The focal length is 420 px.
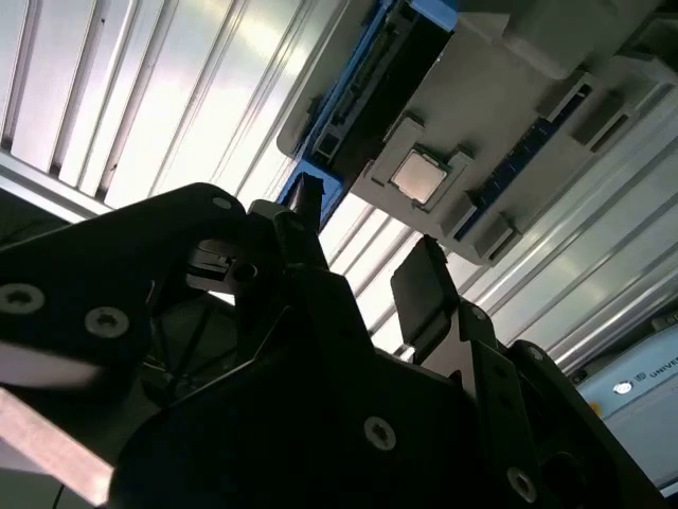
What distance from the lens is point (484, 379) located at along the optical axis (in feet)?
0.287

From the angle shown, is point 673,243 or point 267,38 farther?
point 673,243

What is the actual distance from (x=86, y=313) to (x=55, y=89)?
0.337 meters

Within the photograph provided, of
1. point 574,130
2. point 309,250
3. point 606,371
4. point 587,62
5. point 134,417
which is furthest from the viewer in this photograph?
point 606,371

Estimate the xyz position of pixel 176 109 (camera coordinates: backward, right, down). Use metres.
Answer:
(-0.322, -0.123, -0.110)

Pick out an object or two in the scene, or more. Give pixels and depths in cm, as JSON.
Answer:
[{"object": "disk", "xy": [386, 80], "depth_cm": 15.7}]

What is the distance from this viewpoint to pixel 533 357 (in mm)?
112

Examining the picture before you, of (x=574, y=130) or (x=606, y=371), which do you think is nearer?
(x=574, y=130)

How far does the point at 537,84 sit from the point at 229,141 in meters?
0.231

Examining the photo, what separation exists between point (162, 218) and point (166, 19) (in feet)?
0.869

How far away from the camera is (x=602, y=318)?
15.84 inches

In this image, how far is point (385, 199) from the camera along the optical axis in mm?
341

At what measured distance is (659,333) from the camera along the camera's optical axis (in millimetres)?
368

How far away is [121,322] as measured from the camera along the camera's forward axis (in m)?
0.065

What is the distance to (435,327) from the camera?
123 mm

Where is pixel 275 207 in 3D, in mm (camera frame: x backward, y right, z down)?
(-123, -18, -13)

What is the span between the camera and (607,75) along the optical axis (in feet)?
0.928

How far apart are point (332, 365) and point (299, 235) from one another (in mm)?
46
